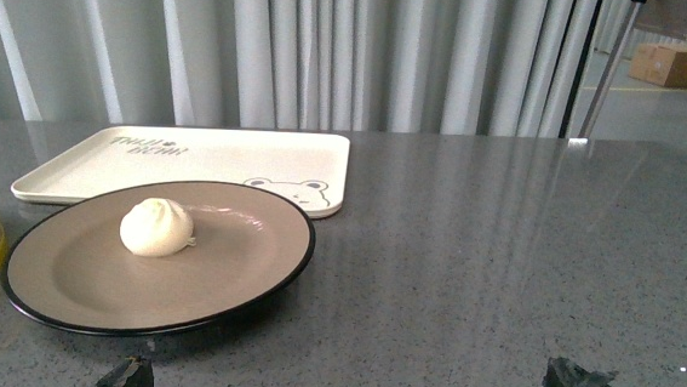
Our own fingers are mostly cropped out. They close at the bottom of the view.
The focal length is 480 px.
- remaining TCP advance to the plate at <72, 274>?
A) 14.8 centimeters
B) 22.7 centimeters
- B) 22.7 centimeters
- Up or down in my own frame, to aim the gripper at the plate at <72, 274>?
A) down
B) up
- A) down
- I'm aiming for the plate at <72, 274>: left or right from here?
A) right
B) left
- B) left
